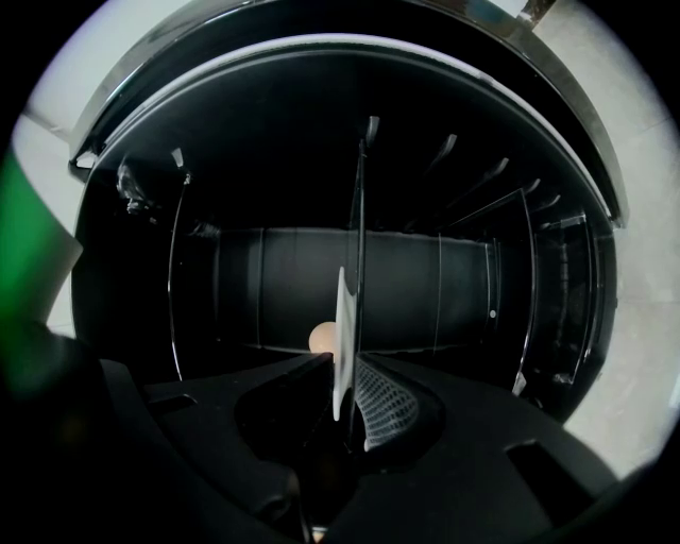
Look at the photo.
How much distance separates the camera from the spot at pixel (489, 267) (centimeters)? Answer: 36.6 centimeters
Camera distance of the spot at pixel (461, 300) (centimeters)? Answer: 35.9 centimeters
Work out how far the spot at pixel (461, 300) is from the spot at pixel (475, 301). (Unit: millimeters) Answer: 54 millimeters
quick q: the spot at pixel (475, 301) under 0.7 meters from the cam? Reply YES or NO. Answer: YES
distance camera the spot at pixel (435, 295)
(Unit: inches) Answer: 14.0 inches
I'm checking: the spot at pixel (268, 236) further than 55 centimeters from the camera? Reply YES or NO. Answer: NO
